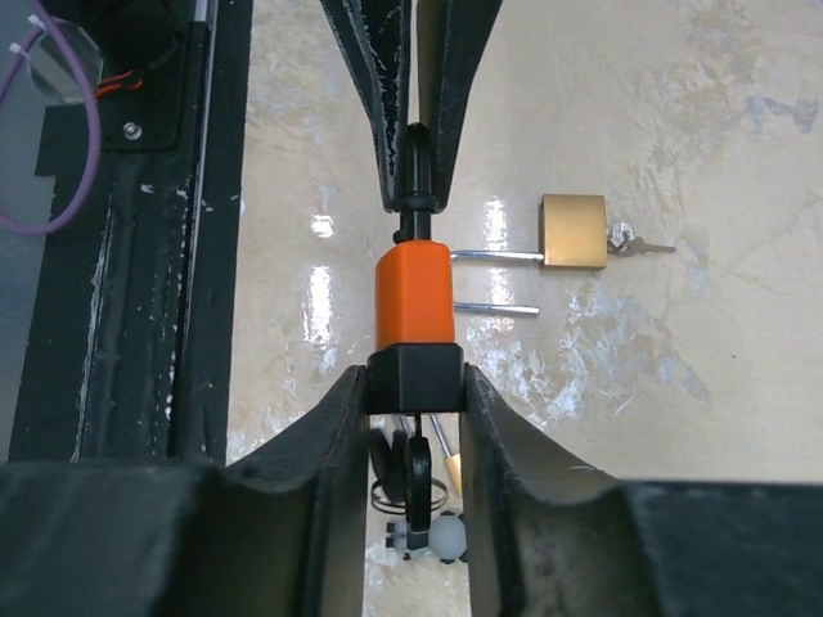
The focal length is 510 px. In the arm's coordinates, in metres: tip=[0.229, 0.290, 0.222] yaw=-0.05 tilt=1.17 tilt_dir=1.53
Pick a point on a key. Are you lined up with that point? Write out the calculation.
Key: pixel (633, 247)
Spot straight below the gripper: (416, 377)
Gap right in the image ≈ 0.150 m
Gap up in the image ≈ 0.129 m
Image right, in the arm's axes = (cos(yaw), sin(yaw)) = (cos(-0.05), sin(-0.05)) = (0.999, -0.050)
Image up, in the arm's axes = (-sin(yaw), cos(yaw)) = (0.050, 0.999)
Move = gap right * image right + gap up * image up = 0.150 * (0.999, -0.050) + 0.129 * (0.050, 0.999) = (0.156, 0.121) m
New position = tip + move = (0.229, 0.290) + (0.156, 0.121) = (0.385, 0.411) m
Distance to move = sqrt(0.156^2 + 0.121^2) = 0.197 m
Lined up (within 0.02 m)? 0.197 >= 0.02, so no
